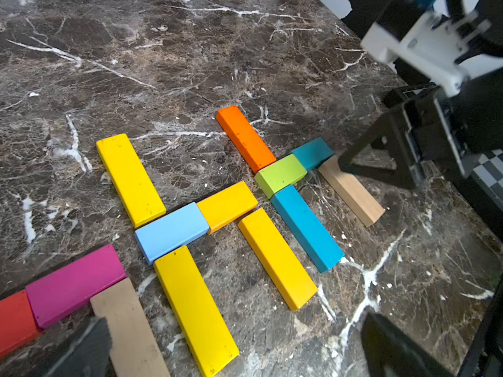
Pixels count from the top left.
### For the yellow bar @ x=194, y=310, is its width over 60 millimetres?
No

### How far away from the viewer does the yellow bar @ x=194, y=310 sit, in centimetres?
20.7

